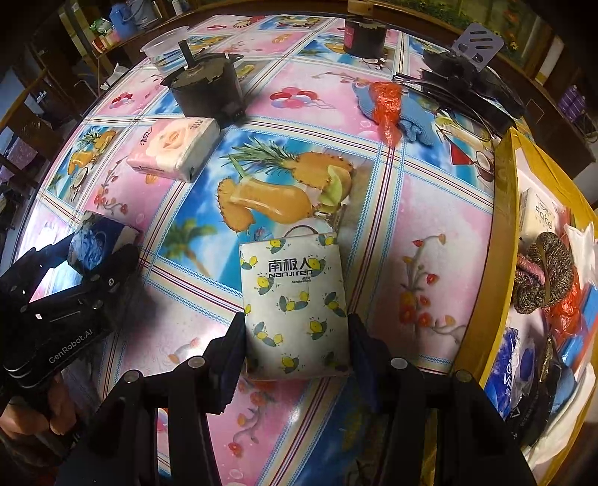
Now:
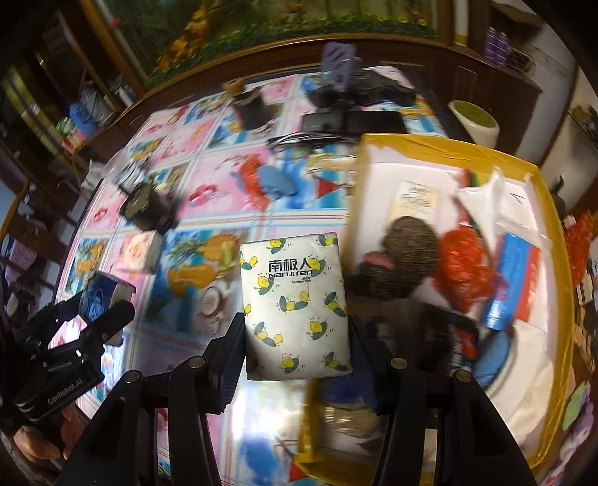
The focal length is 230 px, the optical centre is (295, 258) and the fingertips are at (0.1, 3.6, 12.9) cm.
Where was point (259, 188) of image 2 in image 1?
[397, 118]
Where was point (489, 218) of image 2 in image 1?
[582, 264]
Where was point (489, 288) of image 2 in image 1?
[577, 327]
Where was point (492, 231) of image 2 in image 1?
[583, 277]
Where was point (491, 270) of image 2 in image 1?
[580, 312]
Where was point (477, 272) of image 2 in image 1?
[576, 310]
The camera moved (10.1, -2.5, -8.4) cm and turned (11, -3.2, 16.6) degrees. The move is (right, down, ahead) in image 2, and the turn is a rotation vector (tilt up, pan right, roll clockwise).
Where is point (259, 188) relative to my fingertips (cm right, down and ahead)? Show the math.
In image 1: (397, 118)
Lens distortion: too large to triangulate
Estimated depth ≈ 25.0 cm
Right of the camera ≈ -4.0 cm
Down from the camera ≈ -7.9 cm
From the fingertips = (right, down, depth) − fingertips = (-4.0, -7.9, 25.0) − (0.1, 3.6, 12.9) = (-4.1, -11.5, 12.1) cm
Is that point where the fingertips would close? no
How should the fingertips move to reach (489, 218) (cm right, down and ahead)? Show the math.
In image 1: (582, 264)
Lens distortion: too large to triangulate
Estimated depth ≈ 15.3 cm
Right of the camera ≈ 18.0 cm
Down from the camera ≈ -3.7 cm
From the fingertips = (right, down, depth) − fingertips = (18.0, -3.7, 15.3) − (0.1, 3.6, 12.9) = (17.9, -7.3, 2.4) cm
Is that point where the fingertips would close? no
